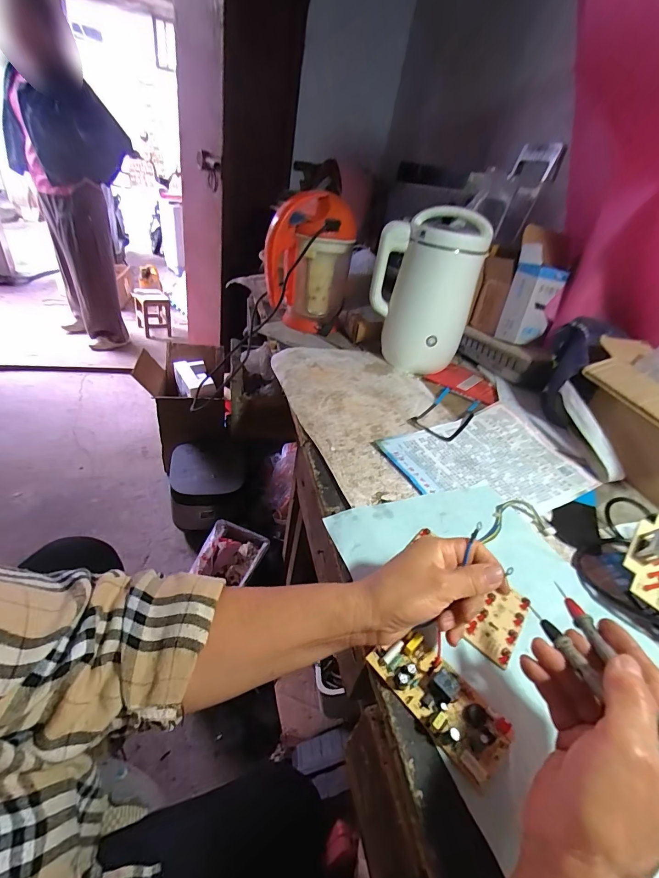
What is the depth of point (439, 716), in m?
0.279
